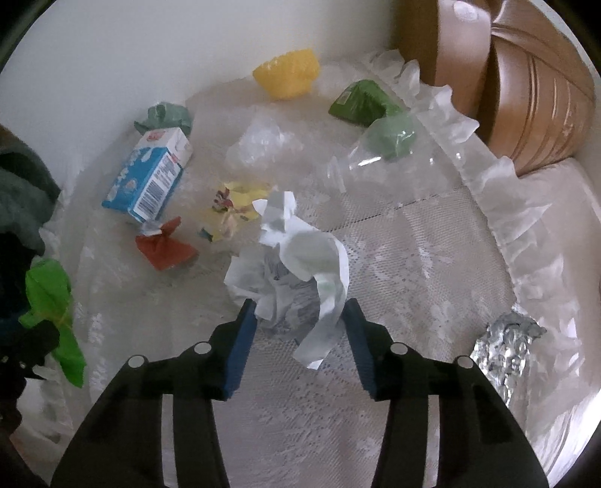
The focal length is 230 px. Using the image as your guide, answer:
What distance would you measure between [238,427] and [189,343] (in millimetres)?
78

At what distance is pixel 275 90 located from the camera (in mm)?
224

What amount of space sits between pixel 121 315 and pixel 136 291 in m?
0.03

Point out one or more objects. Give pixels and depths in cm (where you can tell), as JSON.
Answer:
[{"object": "clear bottle", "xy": [390, 145]}, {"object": "red wrapper", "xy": [164, 248], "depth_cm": 18.3}, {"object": "yellow wrapper", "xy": [233, 207], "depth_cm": 16.7}, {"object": "green packet", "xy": [361, 101], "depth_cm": 20.2}, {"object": "yellow cup", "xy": [287, 74], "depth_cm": 20.0}, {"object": "blue milk carton", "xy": [151, 176], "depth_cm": 18.2}]

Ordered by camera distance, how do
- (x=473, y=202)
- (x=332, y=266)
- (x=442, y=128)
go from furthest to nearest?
(x=442, y=128) > (x=473, y=202) > (x=332, y=266)

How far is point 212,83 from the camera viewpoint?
0.907 ft

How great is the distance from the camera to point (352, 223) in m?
0.18

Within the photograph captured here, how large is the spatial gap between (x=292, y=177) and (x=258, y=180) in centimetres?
3.1

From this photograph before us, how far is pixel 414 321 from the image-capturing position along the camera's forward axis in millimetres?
144

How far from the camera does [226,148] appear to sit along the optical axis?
227mm

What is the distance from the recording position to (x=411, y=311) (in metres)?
0.15

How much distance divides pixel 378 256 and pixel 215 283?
0.419ft

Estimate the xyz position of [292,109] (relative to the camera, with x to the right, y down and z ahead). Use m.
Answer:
(-0.009, -0.162, 0.237)

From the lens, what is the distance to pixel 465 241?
15.7 centimetres

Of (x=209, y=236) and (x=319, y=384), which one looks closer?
(x=319, y=384)

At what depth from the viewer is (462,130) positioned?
0.19m

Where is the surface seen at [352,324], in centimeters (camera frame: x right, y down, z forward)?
(2.5, 3.6, 10.3)

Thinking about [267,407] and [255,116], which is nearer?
[267,407]
